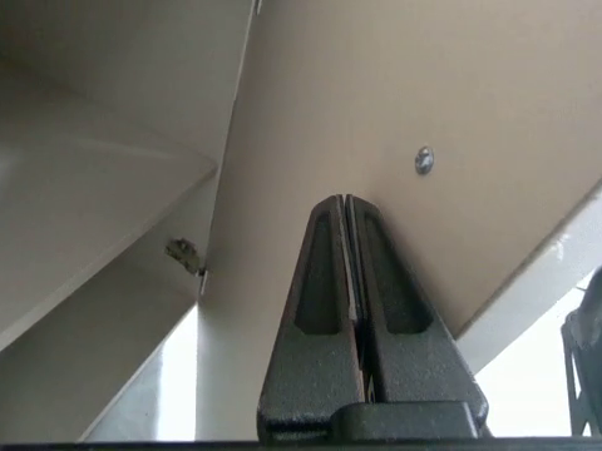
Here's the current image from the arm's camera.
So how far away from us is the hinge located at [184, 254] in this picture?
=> It's roughly 682 mm from the lens.
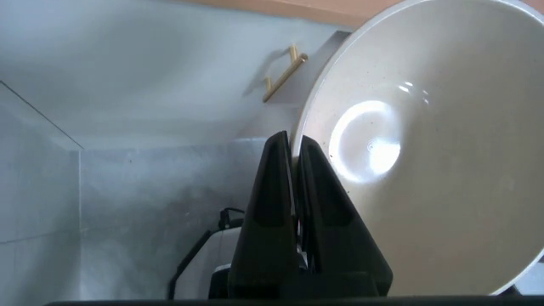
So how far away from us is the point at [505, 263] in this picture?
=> It's roughly 162 mm from the lens.
